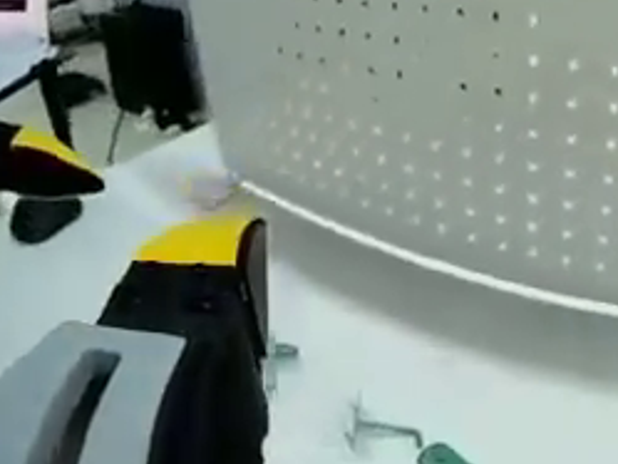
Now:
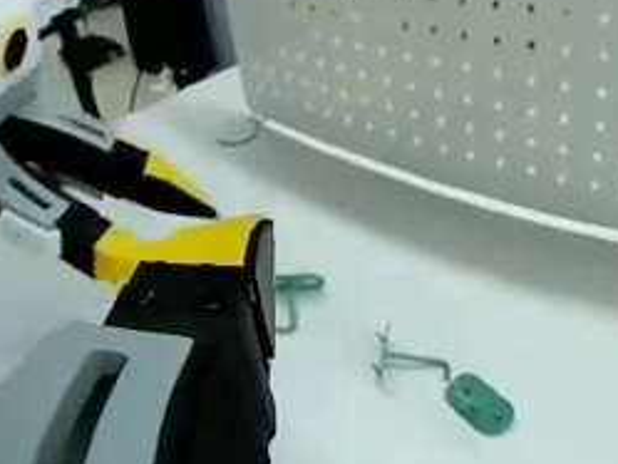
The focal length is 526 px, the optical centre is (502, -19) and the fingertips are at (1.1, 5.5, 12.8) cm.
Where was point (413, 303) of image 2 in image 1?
[387, 374]
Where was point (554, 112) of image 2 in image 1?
[523, 191]
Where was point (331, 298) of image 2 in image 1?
[305, 366]
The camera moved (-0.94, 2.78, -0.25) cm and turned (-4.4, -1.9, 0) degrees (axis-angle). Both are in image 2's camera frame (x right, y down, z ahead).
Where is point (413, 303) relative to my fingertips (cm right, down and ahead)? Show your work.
Same point in image 1: (387, 374)
Lens distortion: too large to triangulate
Depth by eye: about 30.1 cm
Right of the camera: about -6.0 cm
Down from the camera: about 21.7 cm
From the fingertips = (right, down, depth) - fingertips = (-6.0, 21.7, 30.1) - (1.1, 5.5, 12.8) = (-7.1, 16.2, 17.3) cm
Between the fingers? no
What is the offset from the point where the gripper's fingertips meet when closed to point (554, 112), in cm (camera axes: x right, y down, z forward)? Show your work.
Same point in image 1: (523, 191)
Lens distortion: too large to triangulate
Depth by eye: about 35.5 cm
Right of the camera: about 3.6 cm
Down from the camera: about 9.1 cm
From the fingertips = (right, down, depth) - fingertips = (3.6, 9.1, 35.5) - (1.1, 5.5, 12.8) = (2.5, 3.6, 22.7) cm
Between the fingers? no
